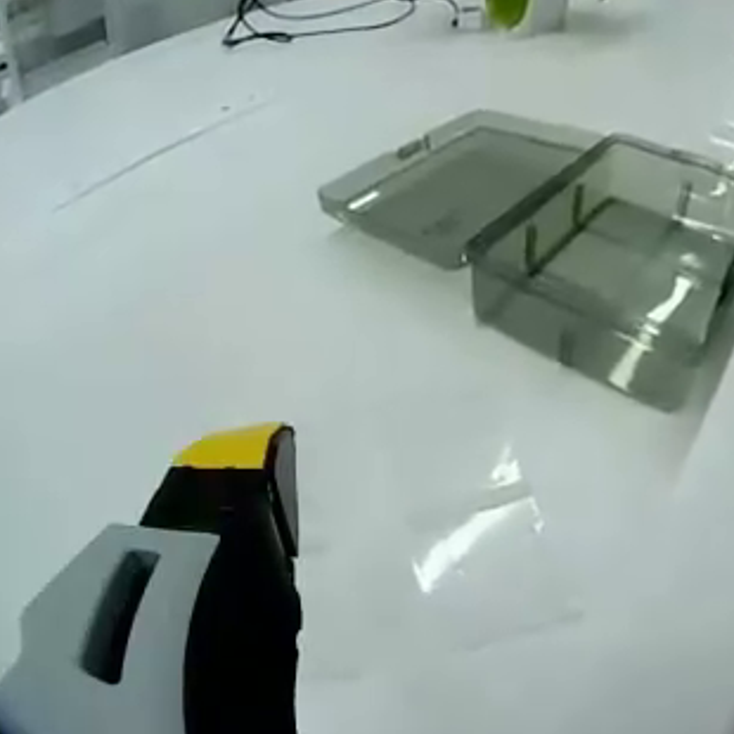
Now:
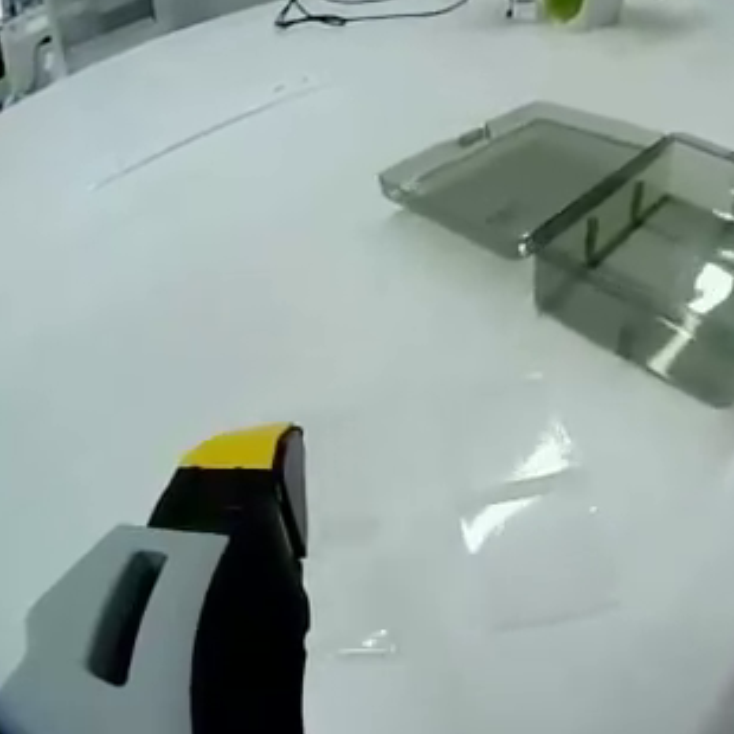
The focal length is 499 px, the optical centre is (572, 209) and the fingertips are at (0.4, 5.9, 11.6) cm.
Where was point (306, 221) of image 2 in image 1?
[251, 239]
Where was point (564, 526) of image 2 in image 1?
[512, 542]
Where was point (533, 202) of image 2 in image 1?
[472, 211]
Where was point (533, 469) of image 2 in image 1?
[478, 485]
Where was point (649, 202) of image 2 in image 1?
[591, 206]
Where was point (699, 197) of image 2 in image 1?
[642, 198]
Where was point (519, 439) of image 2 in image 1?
[463, 454]
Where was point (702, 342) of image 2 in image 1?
[657, 351]
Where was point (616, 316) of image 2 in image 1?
[556, 322]
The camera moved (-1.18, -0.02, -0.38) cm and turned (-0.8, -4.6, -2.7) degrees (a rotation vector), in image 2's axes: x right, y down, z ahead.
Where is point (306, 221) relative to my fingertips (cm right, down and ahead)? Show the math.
In image 1: (251, 239)
Lens distortion: too large to triangulate
Estimated depth ≈ 28.9 cm
Right of the camera ≈ -17.1 cm
Down from the camera ≈ 0.8 cm
Offset = (right, down, depth) − fingertips = (-17.1, 0.8, 28.9) − (0.4, 5.9, 11.6) = (-17.5, -5.1, 17.3) cm
If I closed now, would that point be between the fingertips? no
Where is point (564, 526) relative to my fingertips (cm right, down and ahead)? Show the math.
In image 1: (512, 542)
Lens distortion: too large to triangulate
Estimated depth ≈ 15.7 cm
Right of the camera ≈ -0.3 cm
Down from the camera ≈ 11.7 cm
Offset = (right, down, depth) − fingertips = (-0.3, 11.7, 15.7) − (0.4, 5.9, 11.6) = (-0.7, 5.8, 4.1) cm
If I closed now, would that point be between the fingertips? no
